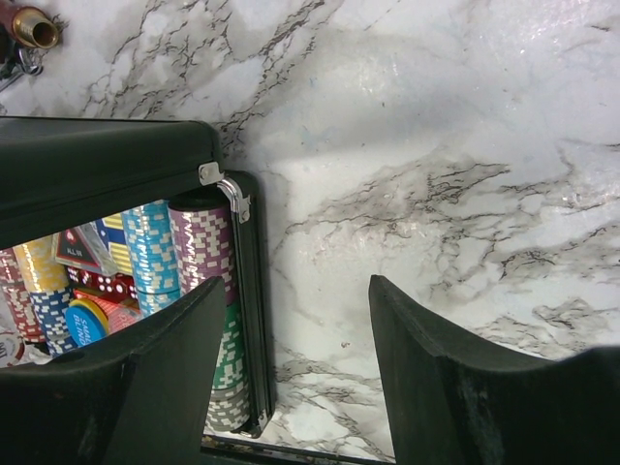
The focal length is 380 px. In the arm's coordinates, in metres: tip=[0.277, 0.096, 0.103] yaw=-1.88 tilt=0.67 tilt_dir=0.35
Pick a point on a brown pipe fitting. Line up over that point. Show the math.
Brown pipe fitting: at (29, 26)
Going straight down, the gripper lands at: (369, 218)
Gap right in the image ~ -0.234 m
Gap up in the image ~ 0.114 m
Image right, in the arm's axes = (cos(yaw), sin(yaw)) = (cos(-1.88), sin(-1.88)) = (-0.304, -0.953)
Image up, in the arm's axes = (-sin(yaw), cos(yaw)) = (0.953, -0.304)
Move = gap right * image right + gap up * image up = -0.234 * (-0.304, -0.953) + 0.114 * (0.953, -0.304) = (0.180, 0.188) m
Target = tip + move = (0.277, 0.096) + (0.180, 0.188) = (0.457, 0.284) m
Length of the move = sqrt(0.180**2 + 0.188**2) = 0.260 m
Lined up before the move (within 0.02 m)? 0.260 >= 0.02, so no
